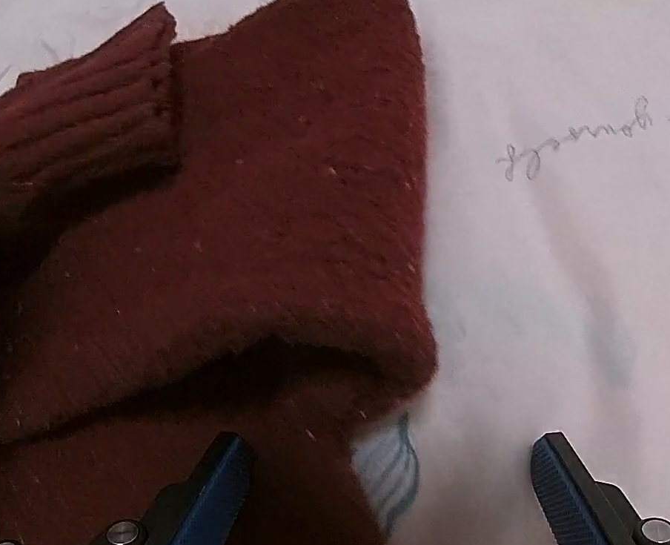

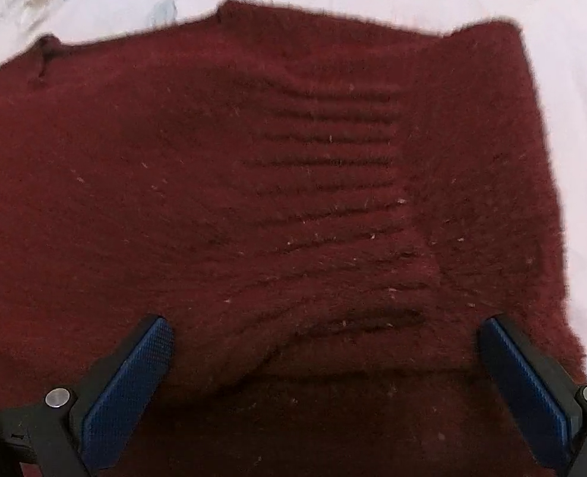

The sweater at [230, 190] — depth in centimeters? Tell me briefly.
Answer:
14.6 centimeters.
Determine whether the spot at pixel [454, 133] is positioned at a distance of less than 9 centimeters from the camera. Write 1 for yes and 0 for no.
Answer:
0
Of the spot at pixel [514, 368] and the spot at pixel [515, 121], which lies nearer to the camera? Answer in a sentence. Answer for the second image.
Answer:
I'd say the spot at pixel [514, 368].
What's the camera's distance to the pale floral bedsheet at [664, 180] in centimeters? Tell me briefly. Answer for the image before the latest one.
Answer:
Maybe 13.7 centimeters.
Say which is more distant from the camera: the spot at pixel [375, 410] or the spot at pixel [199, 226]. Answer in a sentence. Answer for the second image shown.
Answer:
The more distant is the spot at pixel [199, 226].
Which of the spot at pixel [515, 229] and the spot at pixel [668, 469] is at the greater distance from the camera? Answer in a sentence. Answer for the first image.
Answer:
That's the spot at pixel [515, 229].
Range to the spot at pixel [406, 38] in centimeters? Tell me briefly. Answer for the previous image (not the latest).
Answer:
Around 14.1 centimeters.
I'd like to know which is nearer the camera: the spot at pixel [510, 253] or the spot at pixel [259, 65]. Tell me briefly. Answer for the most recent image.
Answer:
The spot at pixel [510, 253], it seems.
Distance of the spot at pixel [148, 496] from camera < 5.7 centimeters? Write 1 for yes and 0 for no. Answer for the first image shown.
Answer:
0
